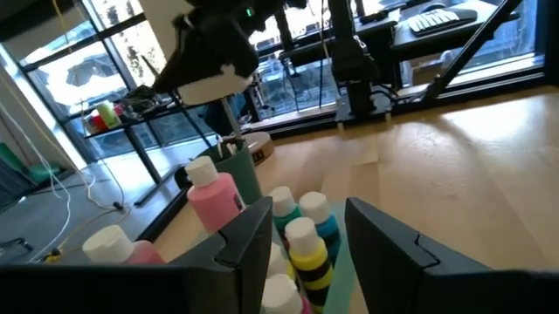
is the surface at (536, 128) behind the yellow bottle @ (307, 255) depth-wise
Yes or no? yes
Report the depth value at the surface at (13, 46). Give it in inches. 151.8 inches
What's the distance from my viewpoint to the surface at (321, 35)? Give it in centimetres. 101.6 centimetres
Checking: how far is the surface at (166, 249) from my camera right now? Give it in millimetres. 461 millimetres
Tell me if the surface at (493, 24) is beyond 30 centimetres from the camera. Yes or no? yes
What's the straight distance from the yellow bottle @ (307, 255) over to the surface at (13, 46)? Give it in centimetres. 543.4 centimetres
